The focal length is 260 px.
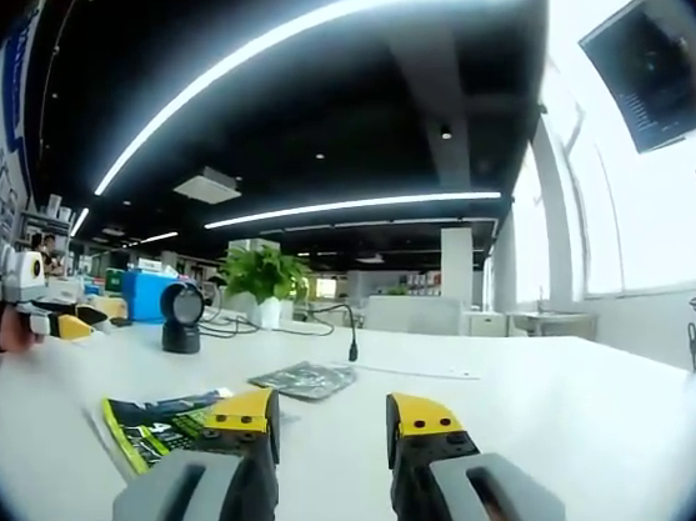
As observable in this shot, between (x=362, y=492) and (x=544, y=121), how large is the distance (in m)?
2.92

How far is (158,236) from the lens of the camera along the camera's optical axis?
4956 millimetres

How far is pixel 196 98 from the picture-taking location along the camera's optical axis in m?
2.10

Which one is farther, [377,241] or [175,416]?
[377,241]

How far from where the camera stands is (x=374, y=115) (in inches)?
100.01

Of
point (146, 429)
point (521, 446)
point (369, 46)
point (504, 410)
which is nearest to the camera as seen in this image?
point (146, 429)

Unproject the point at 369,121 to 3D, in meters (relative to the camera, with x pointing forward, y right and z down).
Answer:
(2.641, 0.238, -1.532)

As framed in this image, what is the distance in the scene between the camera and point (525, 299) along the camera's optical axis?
3.03 m

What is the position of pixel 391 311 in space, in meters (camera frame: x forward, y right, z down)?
(1.188, 0.200, 0.234)

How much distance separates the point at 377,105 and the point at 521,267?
2.99 metres

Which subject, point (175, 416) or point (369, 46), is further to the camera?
point (369, 46)

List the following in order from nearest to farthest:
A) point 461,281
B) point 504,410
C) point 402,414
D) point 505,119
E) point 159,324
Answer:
point 402,414
point 504,410
point 159,324
point 505,119
point 461,281

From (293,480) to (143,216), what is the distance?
21.915 ft

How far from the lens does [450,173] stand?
3.37 metres

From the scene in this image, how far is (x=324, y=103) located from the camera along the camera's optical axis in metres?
2.39

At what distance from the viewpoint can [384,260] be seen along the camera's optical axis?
17.817 ft

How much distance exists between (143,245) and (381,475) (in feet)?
23.52

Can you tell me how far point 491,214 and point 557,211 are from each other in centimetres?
279.9

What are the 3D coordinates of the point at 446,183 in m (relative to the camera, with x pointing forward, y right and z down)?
(3.622, 1.458, -1.150)

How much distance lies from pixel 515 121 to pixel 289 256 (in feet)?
9.47

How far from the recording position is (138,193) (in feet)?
12.62

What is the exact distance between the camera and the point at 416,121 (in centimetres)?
256.3
